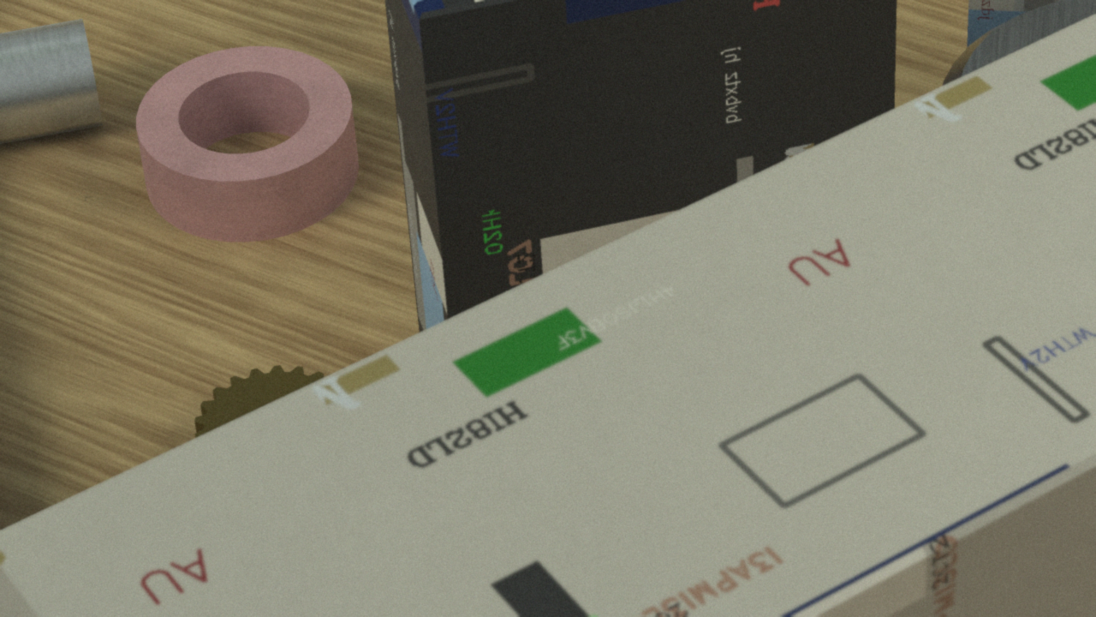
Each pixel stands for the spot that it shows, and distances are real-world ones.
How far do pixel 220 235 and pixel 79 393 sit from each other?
0.195ft

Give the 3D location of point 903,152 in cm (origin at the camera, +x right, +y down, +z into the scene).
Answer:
(3.9, -1.7, 37.8)

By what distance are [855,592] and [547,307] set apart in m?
0.05

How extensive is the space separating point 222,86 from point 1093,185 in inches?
19.28

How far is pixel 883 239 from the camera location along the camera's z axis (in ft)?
1.21

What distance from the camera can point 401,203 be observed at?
32.59 inches

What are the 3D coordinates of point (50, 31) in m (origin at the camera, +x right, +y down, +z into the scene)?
(-0.123, -0.068, 0.843)

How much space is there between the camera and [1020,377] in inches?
13.79

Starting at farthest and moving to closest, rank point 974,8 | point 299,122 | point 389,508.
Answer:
1. point 299,122
2. point 974,8
3. point 389,508

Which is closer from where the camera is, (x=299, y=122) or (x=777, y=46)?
(x=777, y=46)

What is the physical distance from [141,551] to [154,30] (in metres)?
0.56

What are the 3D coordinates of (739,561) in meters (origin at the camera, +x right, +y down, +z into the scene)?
(0.019, 0.025, 0.333)

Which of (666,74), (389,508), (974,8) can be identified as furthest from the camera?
(974,8)

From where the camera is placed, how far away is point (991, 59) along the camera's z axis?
68.0cm

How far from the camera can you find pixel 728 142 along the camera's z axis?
2.089 ft

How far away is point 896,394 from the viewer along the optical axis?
0.35 m

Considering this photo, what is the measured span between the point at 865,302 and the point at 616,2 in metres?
0.26

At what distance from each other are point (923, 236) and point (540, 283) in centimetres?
4.2

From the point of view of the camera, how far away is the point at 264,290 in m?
0.81

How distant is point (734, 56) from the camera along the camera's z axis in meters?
0.62

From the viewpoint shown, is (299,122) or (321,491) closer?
(321,491)

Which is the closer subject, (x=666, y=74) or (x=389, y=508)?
(x=389, y=508)

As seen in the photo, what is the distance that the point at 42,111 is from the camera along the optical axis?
33.04 inches
